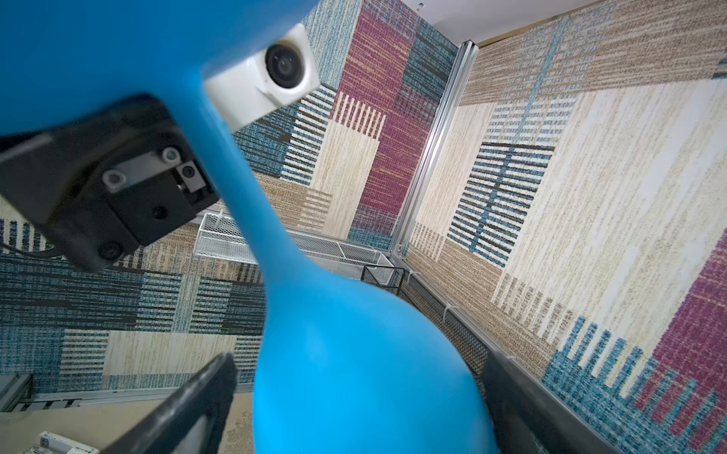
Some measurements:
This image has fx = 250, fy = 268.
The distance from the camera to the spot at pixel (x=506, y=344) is 17.8 inches.
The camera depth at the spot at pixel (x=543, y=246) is 16.7 inches.
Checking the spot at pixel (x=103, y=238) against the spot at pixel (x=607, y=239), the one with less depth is the spot at pixel (x=103, y=238).
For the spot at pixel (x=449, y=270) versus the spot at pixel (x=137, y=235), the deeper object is the spot at pixel (x=449, y=270).
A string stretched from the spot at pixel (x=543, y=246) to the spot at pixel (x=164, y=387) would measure 34.7 inches.
